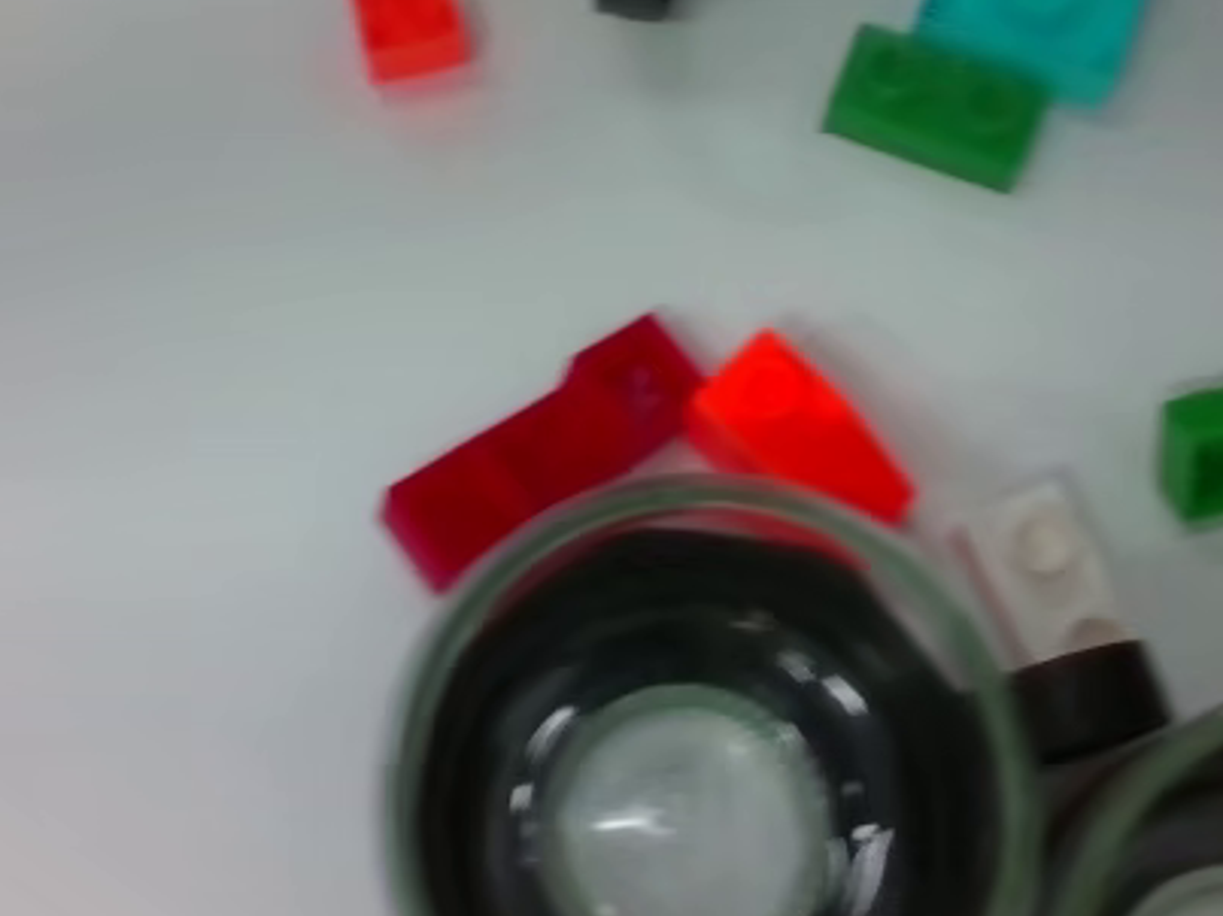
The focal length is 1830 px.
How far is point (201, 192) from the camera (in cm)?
29.0
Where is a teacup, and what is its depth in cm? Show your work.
Position in the image: (690, 802)
Edges: (392, 767), (1036, 767)
Size in the image = 1036 - 392 = 644 px
True size ≈ 8.3 cm
Distance from the camera = focal length · true size / size in the image = 1830 · 8.3 / 644 = 23.6 cm
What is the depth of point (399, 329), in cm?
28.2
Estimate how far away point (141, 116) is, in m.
0.294
